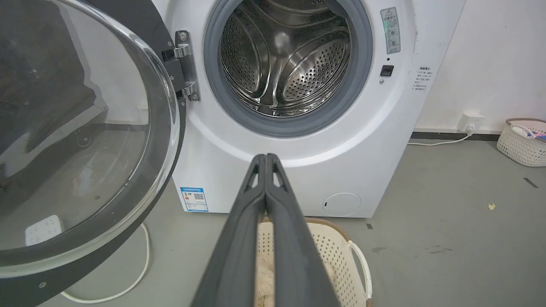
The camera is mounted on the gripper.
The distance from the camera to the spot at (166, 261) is 56.1 centimetres.
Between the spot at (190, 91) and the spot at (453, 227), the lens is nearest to the spot at (190, 91).
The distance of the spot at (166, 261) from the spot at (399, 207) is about 76.3 centimetres.
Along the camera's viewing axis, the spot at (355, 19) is 36.7 centimetres out.
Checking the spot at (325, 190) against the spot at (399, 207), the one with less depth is the spot at (325, 190).
